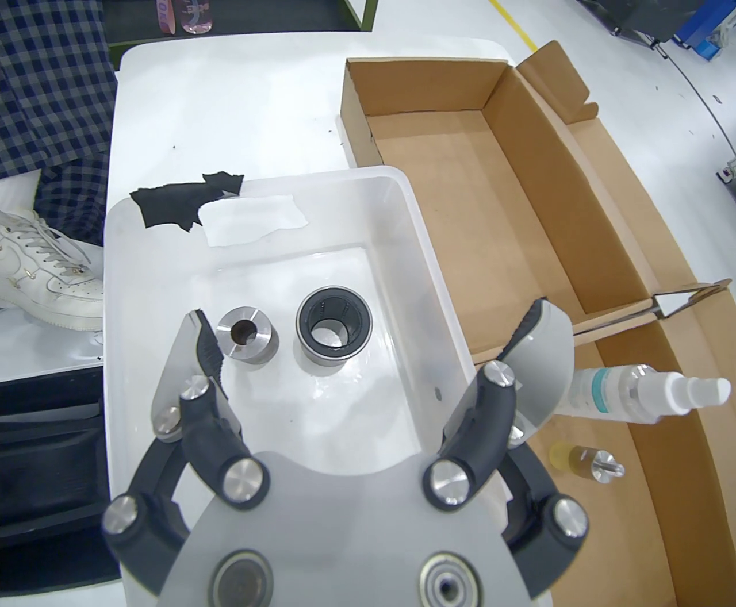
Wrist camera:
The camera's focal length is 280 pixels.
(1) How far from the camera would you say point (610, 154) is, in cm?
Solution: 41.3 cm
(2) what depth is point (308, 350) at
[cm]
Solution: 17.7 cm
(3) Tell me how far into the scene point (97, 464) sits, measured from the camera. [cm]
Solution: 43.5 cm
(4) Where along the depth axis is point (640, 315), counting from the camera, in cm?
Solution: 22.4 cm
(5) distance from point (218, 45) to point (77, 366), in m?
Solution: 0.517 m
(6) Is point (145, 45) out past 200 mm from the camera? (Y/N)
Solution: Y
